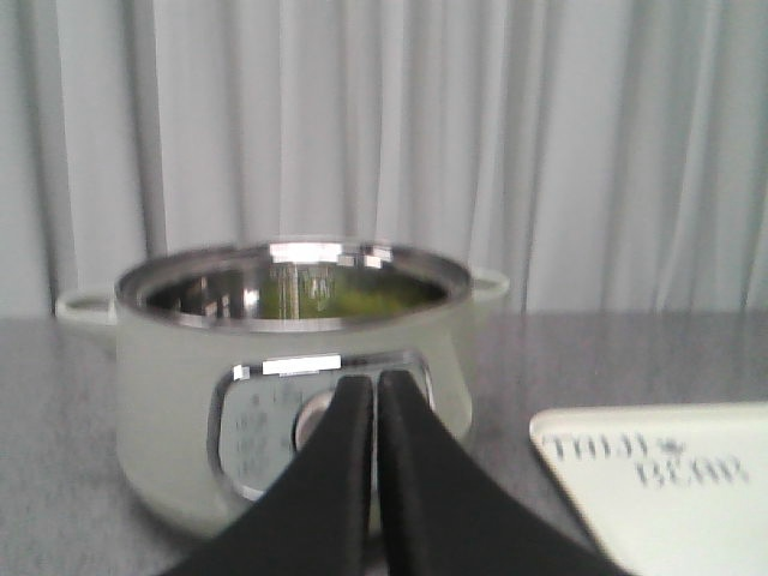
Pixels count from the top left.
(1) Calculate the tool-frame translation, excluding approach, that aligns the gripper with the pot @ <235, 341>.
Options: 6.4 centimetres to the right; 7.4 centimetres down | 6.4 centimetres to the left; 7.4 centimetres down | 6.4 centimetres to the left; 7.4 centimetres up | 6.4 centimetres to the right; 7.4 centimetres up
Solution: 6.4 centimetres to the left; 7.4 centimetres down
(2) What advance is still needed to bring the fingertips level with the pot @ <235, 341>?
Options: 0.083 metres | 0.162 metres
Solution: 0.162 metres
